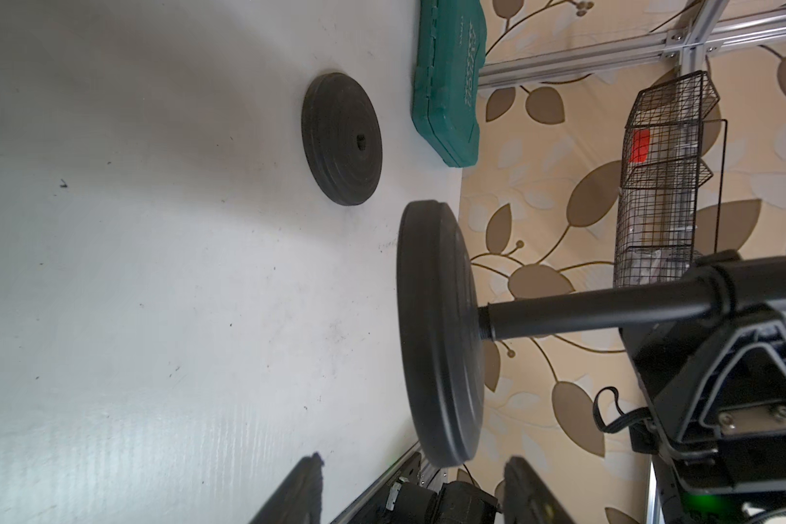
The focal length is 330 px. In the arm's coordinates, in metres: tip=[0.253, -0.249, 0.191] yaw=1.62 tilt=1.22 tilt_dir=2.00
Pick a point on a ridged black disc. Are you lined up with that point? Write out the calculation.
Ridged black disc: pixel (343, 145)
Going straight down, the gripper lands at: (86, 385)
Offset right in the picture ≈ 0.178 m
Offset up in the picture ≈ 0.150 m
Picture right, in the arm's axes = (cos(yaw), sin(yaw)) = (cos(1.62), sin(1.62)) = (-0.049, 0.999)
Picture up, in the arm's axes = (-sin(yaw), cos(yaw)) = (-0.999, -0.049)
Move = offset right * picture right + offset up * picture up = 0.178 * (-0.049, 0.999) + 0.150 * (-0.999, -0.049) = (-0.159, 0.170) m
Goal = tip + move = (0.253, -0.249) + (-0.159, 0.170) = (0.094, -0.079) m
Distance to move = sqrt((-0.159)^2 + 0.170^2) = 0.233 m
Lined up (within 0.02 m)? 0.233 >= 0.02, so no
